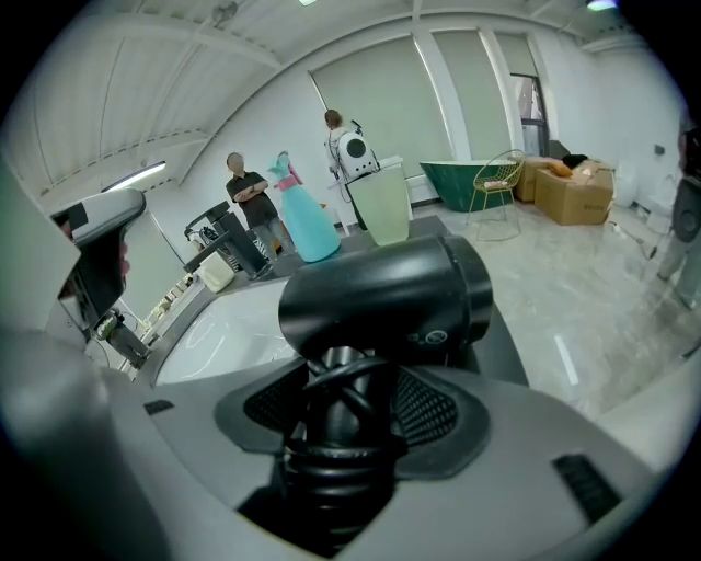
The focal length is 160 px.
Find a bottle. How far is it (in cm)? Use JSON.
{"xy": [301, 225], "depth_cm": 25.3}
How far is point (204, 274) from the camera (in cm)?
35.5
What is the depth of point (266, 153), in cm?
223.5
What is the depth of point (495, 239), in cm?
120.8
